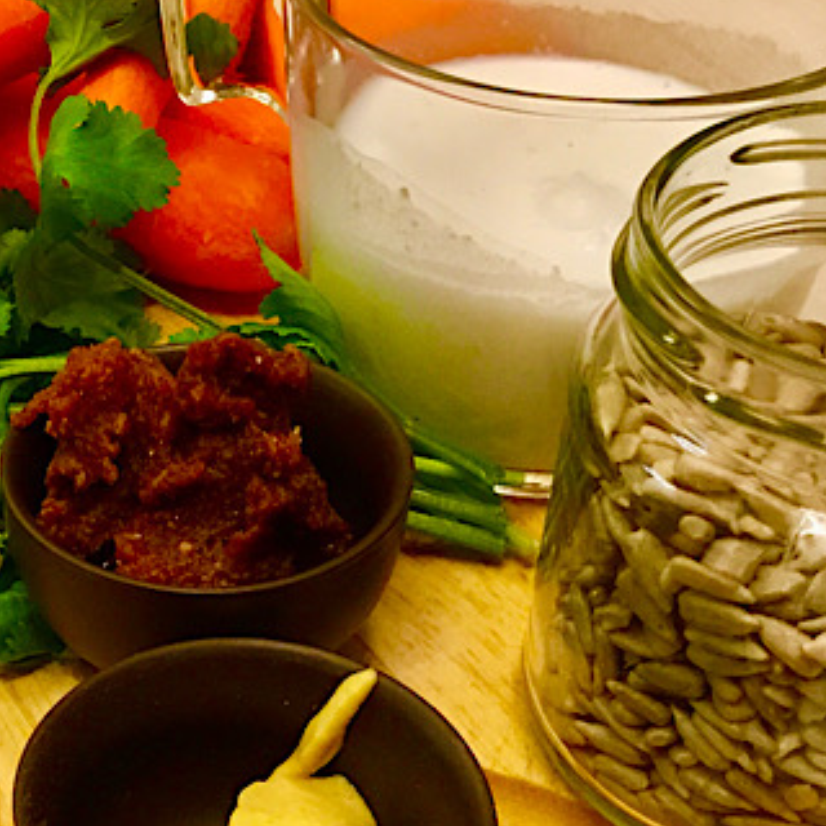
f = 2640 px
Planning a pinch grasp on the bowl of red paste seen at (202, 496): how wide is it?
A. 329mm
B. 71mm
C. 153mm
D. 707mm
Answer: B
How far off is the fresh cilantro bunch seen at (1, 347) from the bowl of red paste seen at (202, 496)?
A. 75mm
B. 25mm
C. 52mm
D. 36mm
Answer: A
